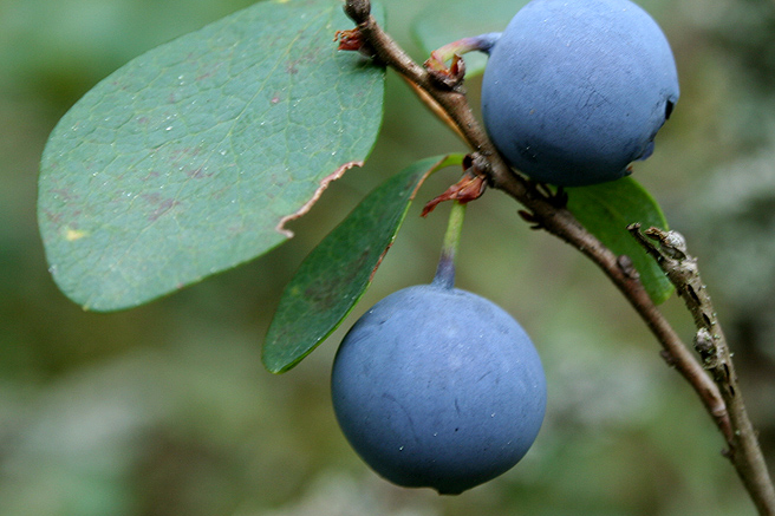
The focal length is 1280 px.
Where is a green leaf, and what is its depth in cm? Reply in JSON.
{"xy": [202, 151], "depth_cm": 5.6}
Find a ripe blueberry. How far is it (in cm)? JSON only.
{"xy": [438, 389], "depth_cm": 5.7}
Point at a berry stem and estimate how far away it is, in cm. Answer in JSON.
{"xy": [450, 247], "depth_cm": 6.3}
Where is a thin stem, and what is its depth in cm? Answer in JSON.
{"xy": [624, 285], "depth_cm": 6.0}
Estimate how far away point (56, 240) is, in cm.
5.3
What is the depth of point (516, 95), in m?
0.058
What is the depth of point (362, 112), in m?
0.057
